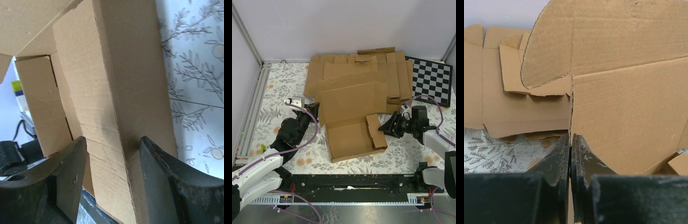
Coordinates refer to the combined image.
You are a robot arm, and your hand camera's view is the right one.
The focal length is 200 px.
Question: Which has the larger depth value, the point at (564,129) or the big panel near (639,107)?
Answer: point at (564,129)

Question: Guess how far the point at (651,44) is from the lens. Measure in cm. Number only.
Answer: 18.5

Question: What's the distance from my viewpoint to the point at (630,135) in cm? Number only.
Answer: 23.2

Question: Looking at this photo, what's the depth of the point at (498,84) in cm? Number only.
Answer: 44.2

